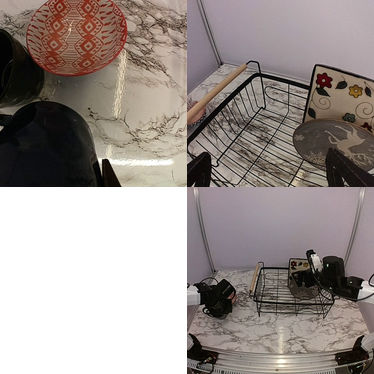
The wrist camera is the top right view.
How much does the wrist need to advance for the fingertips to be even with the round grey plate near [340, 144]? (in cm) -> 10.9
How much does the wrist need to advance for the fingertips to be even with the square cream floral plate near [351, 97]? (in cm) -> 17.6
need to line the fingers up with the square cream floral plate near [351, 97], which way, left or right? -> right
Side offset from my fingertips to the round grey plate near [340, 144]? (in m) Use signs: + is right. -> 0.158
